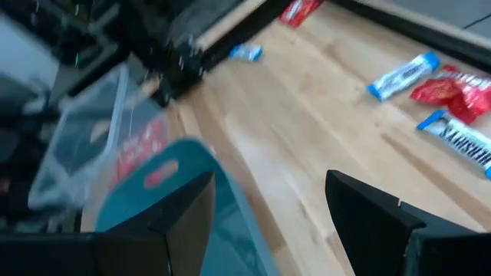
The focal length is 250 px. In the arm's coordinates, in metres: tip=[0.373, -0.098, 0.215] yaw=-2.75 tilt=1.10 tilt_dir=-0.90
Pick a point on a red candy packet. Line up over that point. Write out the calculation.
Red candy packet: at (457, 90)
Spot straight below the gripper: (362, 270)
Gap right in the image ≈ 0.156 m
Gap up in the image ≈ 0.169 m
Image right, in the arm's axes = (cos(yaw), sin(yaw)) = (cos(-2.75), sin(-2.75)) = (-0.924, -0.382)
Image up, in the arm's axes = (-sin(yaw), cos(yaw)) = (0.382, -0.924)
Move = gap right × image right + gap up × image up = 0.156 × (-0.924, -0.382) + 0.169 × (0.382, -0.924) = (-0.080, -0.216) m
Target = tip + move = (0.373, -0.098) + (-0.080, -0.216) = (0.293, -0.314) m
Distance to move = √((-0.080)² + (-0.216)²) = 0.230 m
Lined up before the move (within 0.02 m)? 0.230 ≥ 0.02, so no
